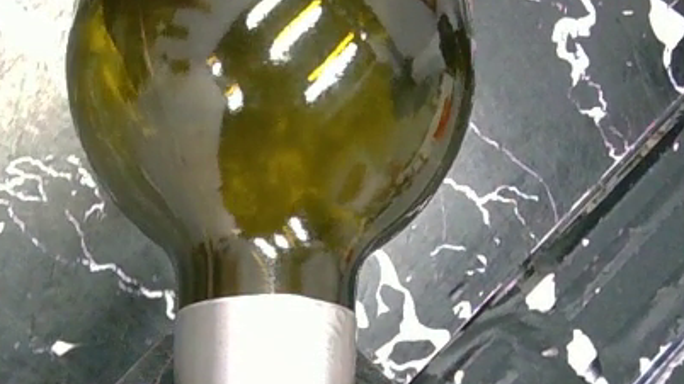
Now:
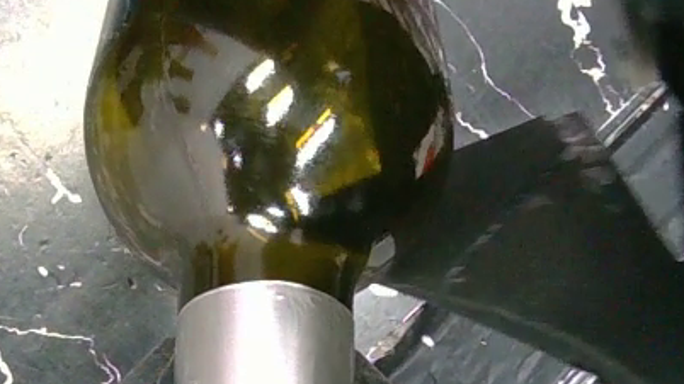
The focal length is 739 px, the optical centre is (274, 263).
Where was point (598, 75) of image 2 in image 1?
[599, 115]
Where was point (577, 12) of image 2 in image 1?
[575, 43]
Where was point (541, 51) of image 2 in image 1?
[534, 91]
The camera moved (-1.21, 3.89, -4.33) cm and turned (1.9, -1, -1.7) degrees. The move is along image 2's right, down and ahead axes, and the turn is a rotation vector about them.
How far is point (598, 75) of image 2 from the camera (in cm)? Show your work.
In image 1: (599, 115)
Lens distortion: small
Without the rotation = (599, 115) rotated by (-1.9, 1, 1.7) degrees = (616, 149)
Disparity in y = 149 - 75 = 74 px
Pixels from centre = 149 - 263 = -114 px
Depth = (focal length × move down - pixels from centre × move ahead) / disparity = (739 × 3.89 - (-114) × (-4.33)) / 74 = (2874.71 - 493.62) / 74 = 2381.09 / 74 = 32.2 cm
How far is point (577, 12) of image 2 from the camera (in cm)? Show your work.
In image 1: (575, 43)
Lens distortion: small
Without the rotation = (575, 43) rotated by (-1.9, 1, 1.7) degrees = (593, 77)
Disparity in y = 77 - 12 = 65 px
Pixels from centre = 77 - 263 = -186 px
Depth = (focal length × move down - pixels from centre × move ahead) / disparity = (739 × 3.89 - (-186) × (-4.33)) / 65 = (2874.71 - 805.38) / 65 = 2069.33 / 65 = 31.8 cm
